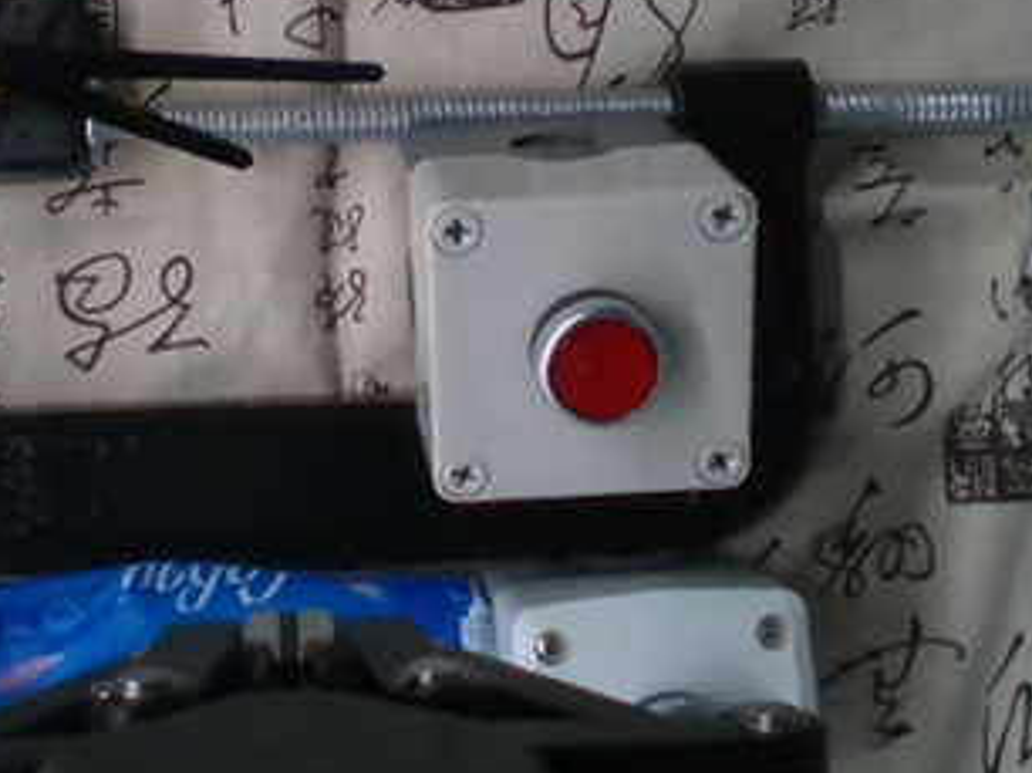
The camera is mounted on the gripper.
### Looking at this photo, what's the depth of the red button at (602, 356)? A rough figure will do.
31 centimeters.

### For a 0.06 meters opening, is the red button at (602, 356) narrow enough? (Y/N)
Y.

